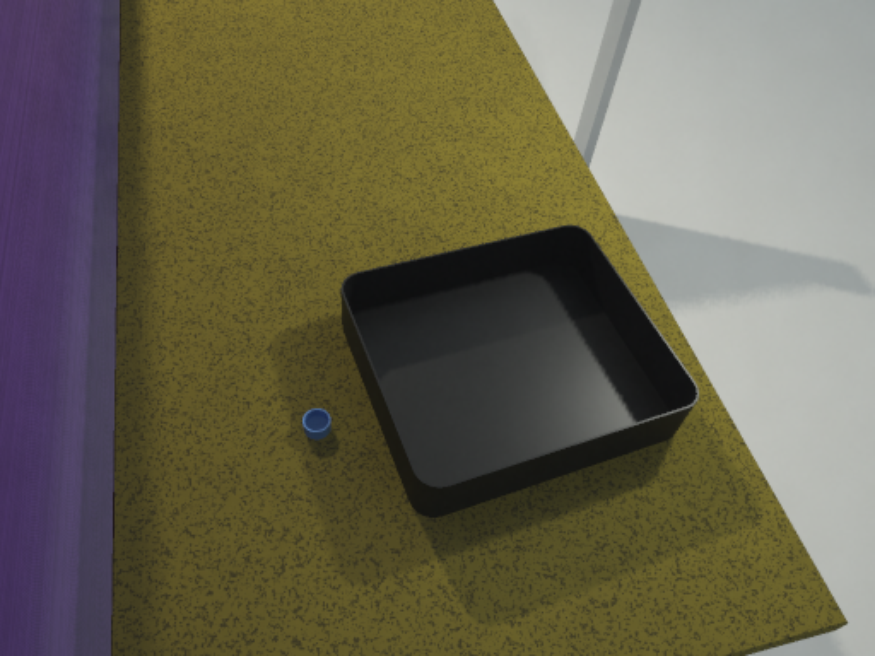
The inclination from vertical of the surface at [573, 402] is 90°.
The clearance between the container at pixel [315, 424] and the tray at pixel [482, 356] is 5.4 centimetres.
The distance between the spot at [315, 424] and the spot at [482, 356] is 23.1 centimetres.
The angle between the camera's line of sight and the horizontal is 52°.
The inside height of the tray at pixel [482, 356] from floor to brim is 7.2 centimetres.
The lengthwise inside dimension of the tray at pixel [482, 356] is 34.6 centimetres.
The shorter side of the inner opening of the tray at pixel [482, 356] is 30.3 centimetres.
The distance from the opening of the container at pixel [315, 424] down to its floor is 1.3 centimetres.
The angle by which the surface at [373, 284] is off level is 90°.
